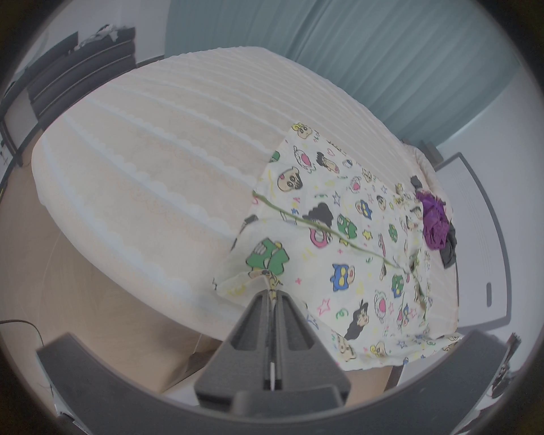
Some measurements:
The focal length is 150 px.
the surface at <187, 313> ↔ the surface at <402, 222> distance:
51cm
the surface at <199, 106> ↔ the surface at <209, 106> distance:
2cm
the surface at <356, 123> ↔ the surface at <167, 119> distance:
69cm
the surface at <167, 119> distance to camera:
19cm
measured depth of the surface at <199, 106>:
23cm
